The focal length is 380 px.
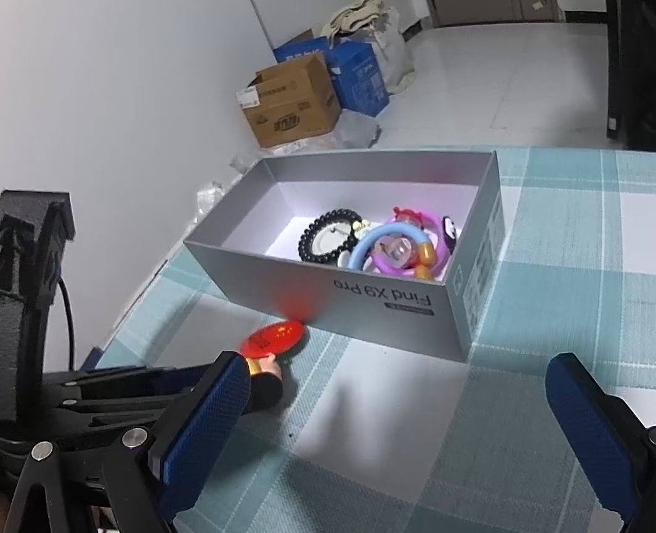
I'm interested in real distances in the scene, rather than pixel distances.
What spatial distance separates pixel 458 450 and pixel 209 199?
107.0 cm

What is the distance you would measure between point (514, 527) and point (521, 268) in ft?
0.470

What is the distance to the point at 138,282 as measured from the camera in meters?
1.021

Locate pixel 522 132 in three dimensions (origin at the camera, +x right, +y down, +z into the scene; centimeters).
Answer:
(57.3, -40.4, 98.2)

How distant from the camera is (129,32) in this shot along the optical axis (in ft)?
2.653

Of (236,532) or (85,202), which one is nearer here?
(236,532)

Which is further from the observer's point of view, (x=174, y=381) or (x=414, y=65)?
(x=414, y=65)

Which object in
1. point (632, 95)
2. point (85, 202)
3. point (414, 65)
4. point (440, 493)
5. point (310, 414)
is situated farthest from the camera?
point (414, 65)

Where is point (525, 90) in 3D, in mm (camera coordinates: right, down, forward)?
(703, -649, 1147)

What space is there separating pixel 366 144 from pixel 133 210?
0.743 meters

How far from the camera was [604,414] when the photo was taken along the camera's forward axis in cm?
6.4

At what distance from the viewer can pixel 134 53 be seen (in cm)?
84.3

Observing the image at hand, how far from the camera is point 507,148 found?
28.3 cm

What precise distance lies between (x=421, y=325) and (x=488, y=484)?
0.258 ft

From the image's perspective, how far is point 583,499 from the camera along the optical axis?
4.18 inches

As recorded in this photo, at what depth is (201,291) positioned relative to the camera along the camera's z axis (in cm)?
30.4

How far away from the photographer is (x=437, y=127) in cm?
116.8

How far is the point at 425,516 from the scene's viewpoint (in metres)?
0.133

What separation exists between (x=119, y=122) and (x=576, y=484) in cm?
112.5

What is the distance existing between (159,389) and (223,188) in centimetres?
97.9

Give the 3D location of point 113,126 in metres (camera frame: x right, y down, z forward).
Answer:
(-0.600, -0.360, 0.862)

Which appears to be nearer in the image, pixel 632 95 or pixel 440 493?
pixel 440 493

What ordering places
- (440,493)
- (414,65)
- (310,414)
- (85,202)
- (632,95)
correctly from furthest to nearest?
(414,65) → (85,202) → (632,95) → (310,414) → (440,493)
